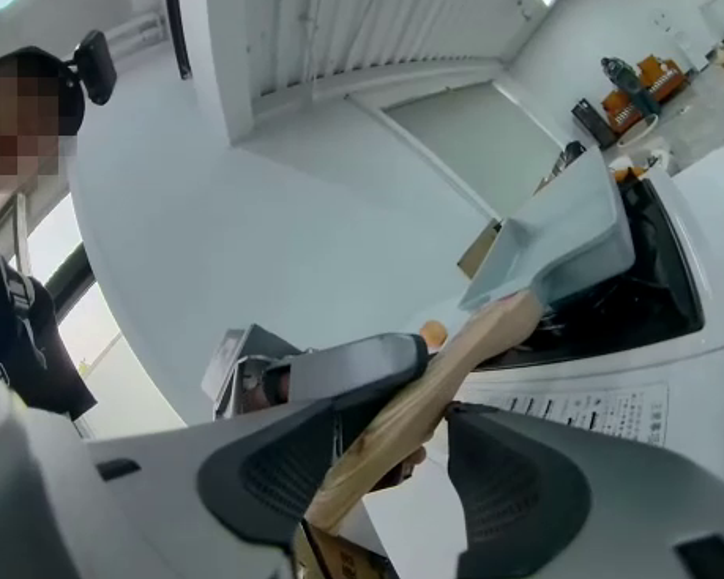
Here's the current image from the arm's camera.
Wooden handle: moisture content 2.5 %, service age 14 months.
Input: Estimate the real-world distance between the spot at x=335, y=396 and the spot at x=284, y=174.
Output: 1.61 m
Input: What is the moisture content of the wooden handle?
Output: 2.5 %
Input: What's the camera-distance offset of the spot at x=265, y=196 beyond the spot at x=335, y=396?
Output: 1.24 m
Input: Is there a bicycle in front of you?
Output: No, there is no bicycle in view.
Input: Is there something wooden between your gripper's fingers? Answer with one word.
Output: Yes
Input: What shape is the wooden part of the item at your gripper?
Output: It is long and narrow, like a rod.
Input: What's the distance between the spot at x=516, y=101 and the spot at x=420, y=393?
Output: 5.50 m
